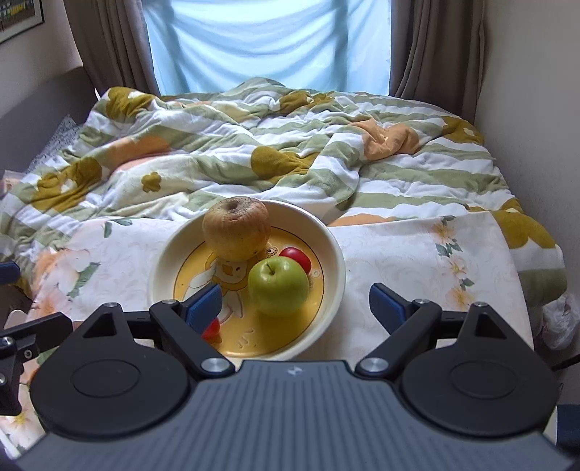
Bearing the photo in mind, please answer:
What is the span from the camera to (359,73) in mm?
1235

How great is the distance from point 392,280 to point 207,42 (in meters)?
1.476

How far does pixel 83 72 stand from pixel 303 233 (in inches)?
67.08

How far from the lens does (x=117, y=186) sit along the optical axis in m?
0.677

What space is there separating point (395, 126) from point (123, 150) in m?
0.917

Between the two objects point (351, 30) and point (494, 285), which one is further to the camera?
point (351, 30)

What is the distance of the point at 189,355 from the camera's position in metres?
0.060

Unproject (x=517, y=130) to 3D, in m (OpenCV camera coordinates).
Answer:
(0.821, -0.340, 0.691)

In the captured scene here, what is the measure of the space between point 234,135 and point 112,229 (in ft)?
1.752

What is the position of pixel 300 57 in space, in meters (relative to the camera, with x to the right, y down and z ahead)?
(0.036, -0.850, 1.201)

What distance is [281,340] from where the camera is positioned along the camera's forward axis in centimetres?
22.7

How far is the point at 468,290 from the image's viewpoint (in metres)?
0.248

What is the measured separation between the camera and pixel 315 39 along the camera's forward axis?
1128 mm

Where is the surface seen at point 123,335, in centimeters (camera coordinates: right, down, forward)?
(-5.1, 3.4, 6.4)

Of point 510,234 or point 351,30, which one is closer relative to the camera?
point 510,234

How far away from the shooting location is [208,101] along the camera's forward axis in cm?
106.3

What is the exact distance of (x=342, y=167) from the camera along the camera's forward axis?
2.084 ft

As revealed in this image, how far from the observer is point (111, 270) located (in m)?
0.296

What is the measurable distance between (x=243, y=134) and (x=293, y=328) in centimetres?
66.6

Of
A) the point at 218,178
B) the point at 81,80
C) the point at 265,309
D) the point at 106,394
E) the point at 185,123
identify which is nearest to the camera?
the point at 106,394

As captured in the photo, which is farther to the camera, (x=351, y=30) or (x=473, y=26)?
(x=351, y=30)

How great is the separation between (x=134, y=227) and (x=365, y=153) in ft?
1.976

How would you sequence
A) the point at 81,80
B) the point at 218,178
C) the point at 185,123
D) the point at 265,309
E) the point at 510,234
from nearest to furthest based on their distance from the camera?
the point at 265,309
the point at 510,234
the point at 218,178
the point at 185,123
the point at 81,80
